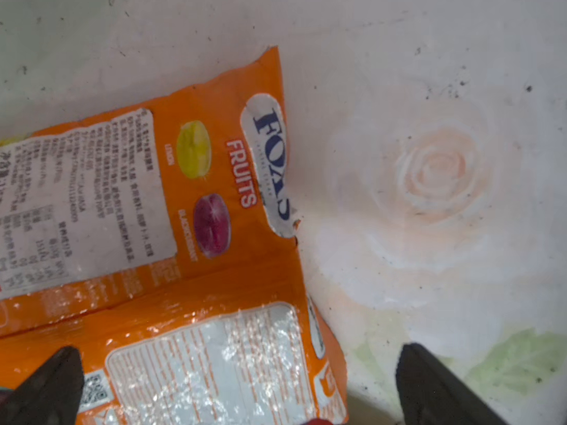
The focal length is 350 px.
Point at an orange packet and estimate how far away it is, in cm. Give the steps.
Pixel: (136, 198)
Endpoints: (65, 123), (118, 303)
Size in pixels = sqrt((118 - 65)^2 + (303 - 123)^2) = 188 px
True size ≈ 5.8 cm
Distance from the camera = focal length * true size / size in pixels = 350 * 5.8 / 188 = 10.8 cm
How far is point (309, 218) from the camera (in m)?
0.146
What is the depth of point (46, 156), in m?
0.112
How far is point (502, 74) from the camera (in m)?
0.145
